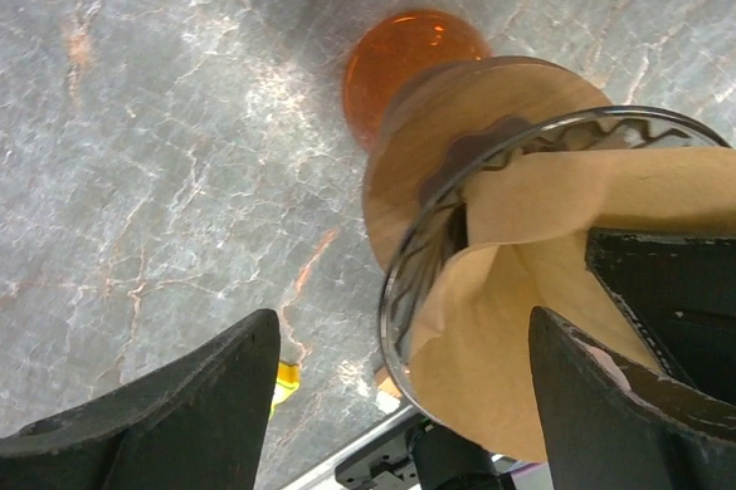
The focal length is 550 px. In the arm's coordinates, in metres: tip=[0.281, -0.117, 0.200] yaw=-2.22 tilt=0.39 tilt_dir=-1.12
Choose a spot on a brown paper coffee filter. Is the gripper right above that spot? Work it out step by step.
Brown paper coffee filter: at (691, 190)
Where the gripper would land: (401, 317)
Offset right in the image: about 0.075 m
Offset up in the image: about 0.033 m
Image right, in the arm's axes = (cos(yaw), sin(yaw)) = (cos(-2.22), sin(-2.22)) = (-0.605, -0.797)
Image up, in the arm's axes = (-sin(yaw), cos(yaw)) = (0.797, -0.605)
Move = offset right * image right + offset up * image up = 0.075 * (-0.605, -0.797) + 0.033 * (0.797, -0.605) = (-0.019, -0.080) m
Target = tip + move = (0.281, -0.117) + (-0.019, -0.080) = (0.262, -0.197) m
Length of the move = sqrt((-0.019)^2 + (-0.080)^2) = 0.082 m
Lined up (within 0.02 m)? 0.082 >= 0.02, so no
